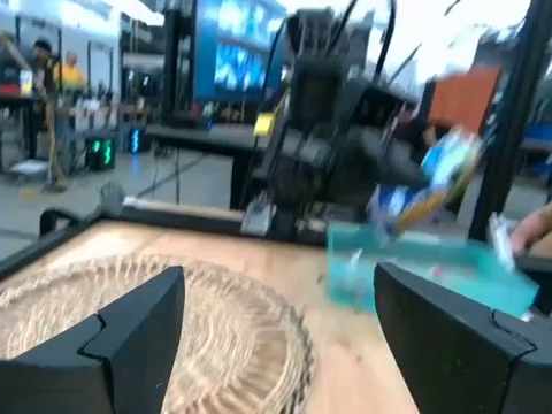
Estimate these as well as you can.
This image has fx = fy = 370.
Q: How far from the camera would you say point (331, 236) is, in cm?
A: It's about 59.8 centimeters away.
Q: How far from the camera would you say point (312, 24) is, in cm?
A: It's about 52.2 centimeters away.
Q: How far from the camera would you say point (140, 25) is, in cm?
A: It's about 525.3 centimeters away.
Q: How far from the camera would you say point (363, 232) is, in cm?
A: It's about 66.4 centimeters away.
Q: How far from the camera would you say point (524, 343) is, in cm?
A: It's about 6.5 centimeters away.
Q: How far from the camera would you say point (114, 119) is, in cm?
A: It's about 526.9 centimeters away.
